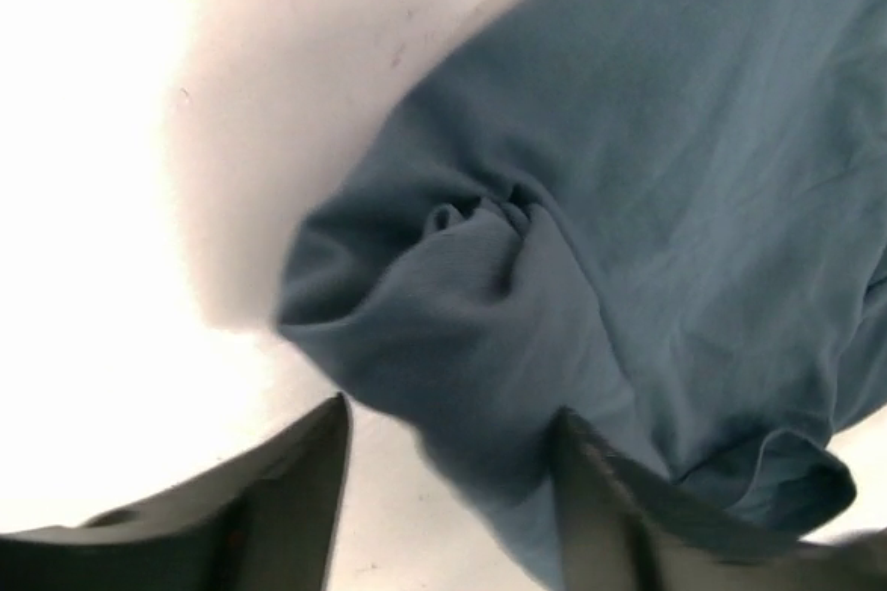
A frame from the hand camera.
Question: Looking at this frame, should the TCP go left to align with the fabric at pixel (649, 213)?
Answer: Nope.

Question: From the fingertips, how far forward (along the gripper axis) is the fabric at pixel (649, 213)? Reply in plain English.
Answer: Along the tool axis, the fabric at pixel (649, 213) sits beyond the tool tip by 2.2 inches.

